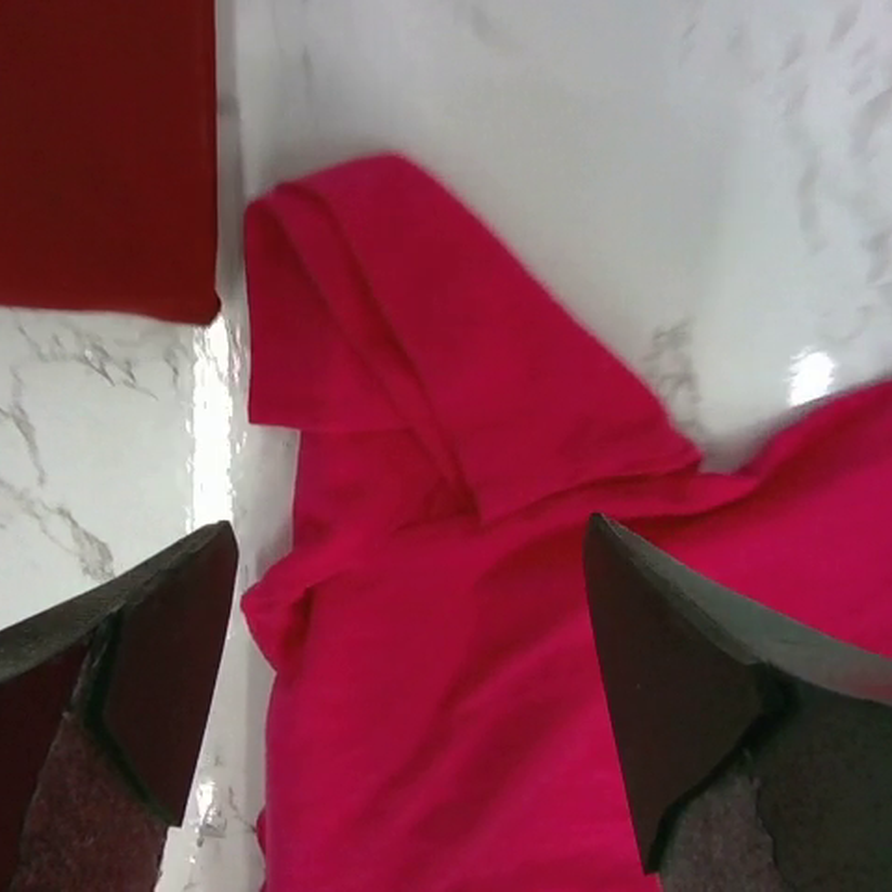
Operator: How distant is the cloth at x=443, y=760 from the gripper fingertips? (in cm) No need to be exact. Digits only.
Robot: 14
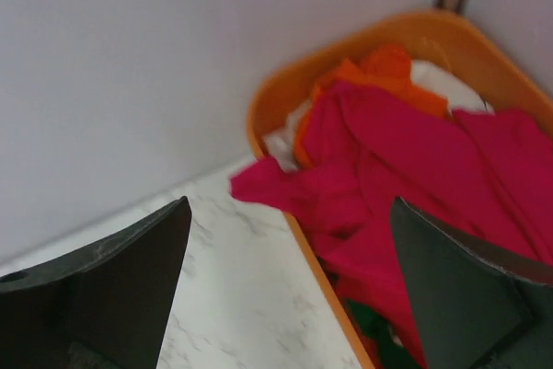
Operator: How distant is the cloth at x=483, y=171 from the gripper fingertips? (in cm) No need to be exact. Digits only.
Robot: 25
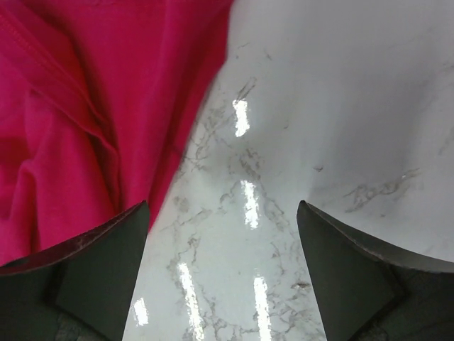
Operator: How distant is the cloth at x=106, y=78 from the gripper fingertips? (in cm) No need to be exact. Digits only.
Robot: 11
